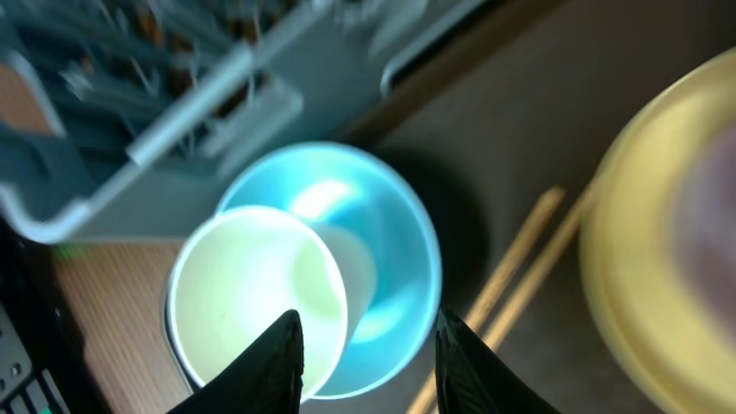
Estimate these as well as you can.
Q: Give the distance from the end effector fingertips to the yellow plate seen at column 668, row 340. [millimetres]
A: roughly 171 mm
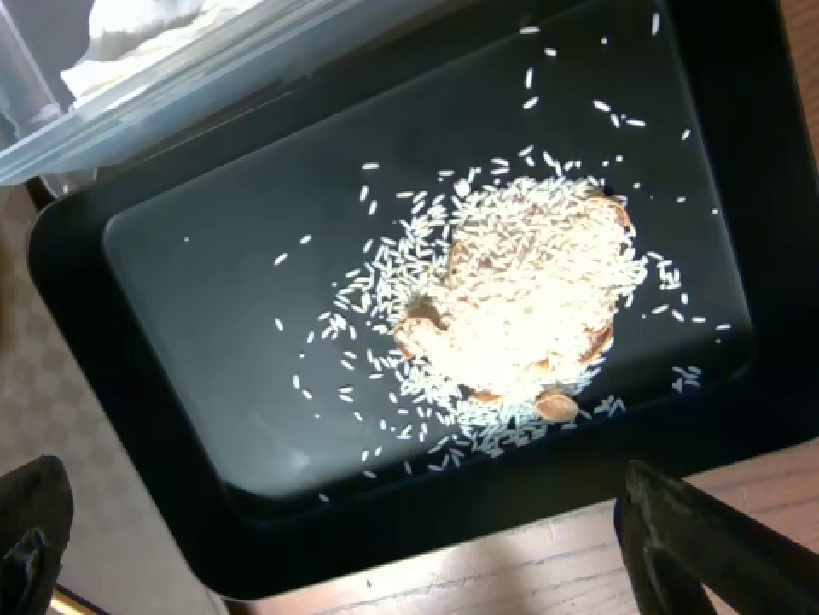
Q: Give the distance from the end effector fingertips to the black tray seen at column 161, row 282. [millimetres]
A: roughly 181 mm
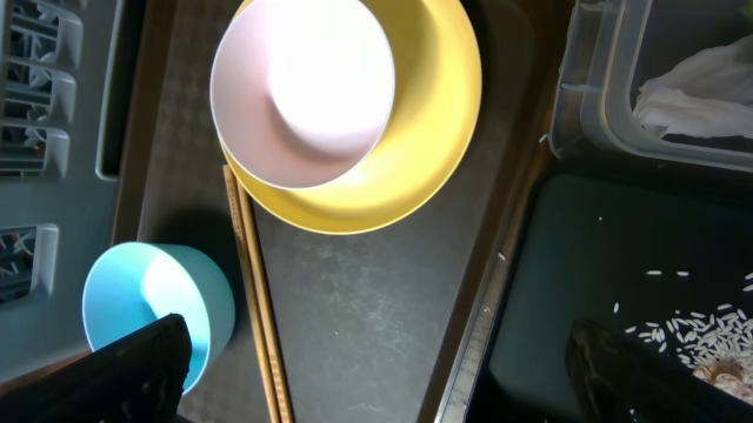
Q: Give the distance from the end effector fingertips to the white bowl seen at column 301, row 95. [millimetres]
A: roughly 214 mm
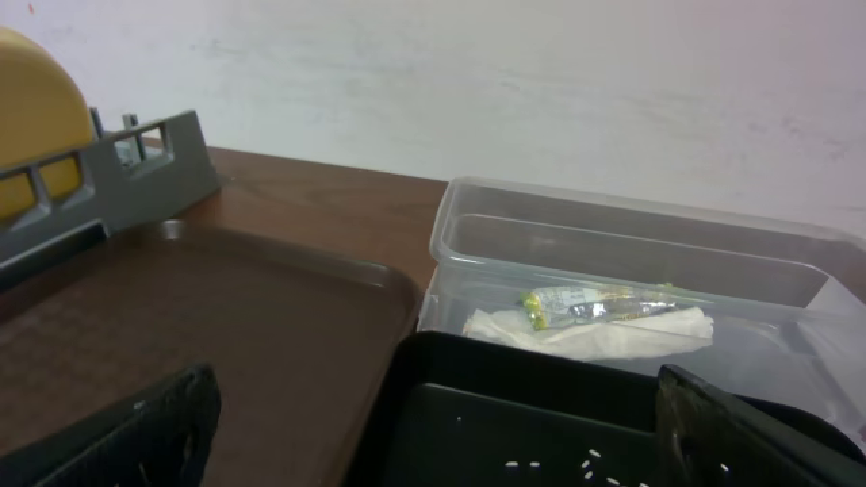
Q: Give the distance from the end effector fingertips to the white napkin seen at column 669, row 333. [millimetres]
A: roughly 308 mm
